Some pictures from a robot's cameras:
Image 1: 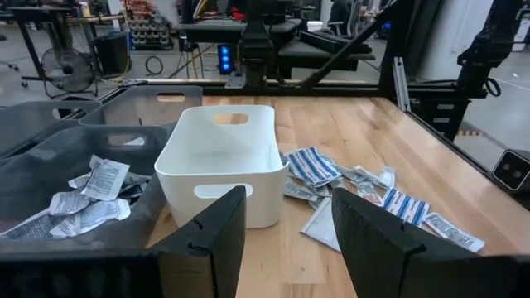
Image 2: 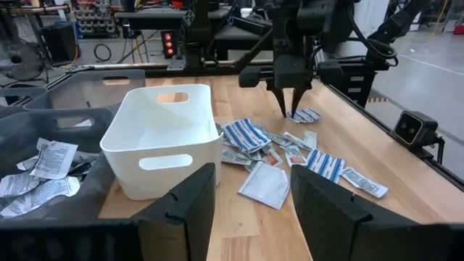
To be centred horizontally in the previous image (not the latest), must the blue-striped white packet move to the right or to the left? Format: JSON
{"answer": "left"}
